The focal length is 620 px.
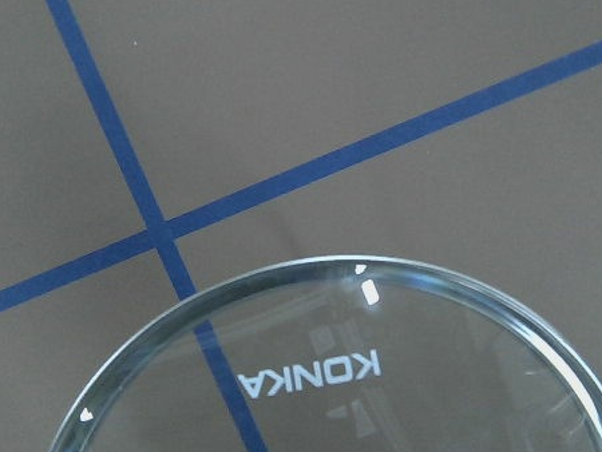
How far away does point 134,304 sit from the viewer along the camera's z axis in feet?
1.036

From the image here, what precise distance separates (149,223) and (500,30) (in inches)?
7.62

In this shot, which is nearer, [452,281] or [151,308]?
[452,281]

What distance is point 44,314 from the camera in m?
0.319

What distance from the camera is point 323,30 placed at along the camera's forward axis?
298 mm

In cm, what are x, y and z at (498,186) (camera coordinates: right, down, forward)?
(9.6, -1.9, 30.1)

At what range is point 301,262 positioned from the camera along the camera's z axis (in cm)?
20.8

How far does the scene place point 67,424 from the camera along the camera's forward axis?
7.63 inches

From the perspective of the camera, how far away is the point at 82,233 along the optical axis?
31.4 cm

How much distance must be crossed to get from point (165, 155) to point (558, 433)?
21.2 centimetres

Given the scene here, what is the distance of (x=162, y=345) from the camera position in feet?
0.658

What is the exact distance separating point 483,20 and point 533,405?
179 mm

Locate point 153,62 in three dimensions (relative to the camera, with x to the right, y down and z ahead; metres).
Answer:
(-0.071, -0.079, 0.304)

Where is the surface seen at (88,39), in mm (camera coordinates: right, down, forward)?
(-101, -89, 304)

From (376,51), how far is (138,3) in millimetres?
115

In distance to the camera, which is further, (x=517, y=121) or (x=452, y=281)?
(x=517, y=121)

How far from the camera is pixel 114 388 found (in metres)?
0.196

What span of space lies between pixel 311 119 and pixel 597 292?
16.5cm

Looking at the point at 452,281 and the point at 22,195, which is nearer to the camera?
the point at 452,281

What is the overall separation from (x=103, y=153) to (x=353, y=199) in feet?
0.410

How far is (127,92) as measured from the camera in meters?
0.306
